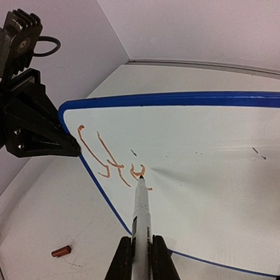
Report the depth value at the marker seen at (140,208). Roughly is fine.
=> Depth: 113 millimetres.
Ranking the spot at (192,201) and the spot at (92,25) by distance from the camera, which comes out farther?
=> The farther one is the spot at (92,25).
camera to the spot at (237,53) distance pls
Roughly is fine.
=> About 452 millimetres from the camera.
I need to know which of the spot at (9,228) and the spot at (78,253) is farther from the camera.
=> The spot at (9,228) is further.
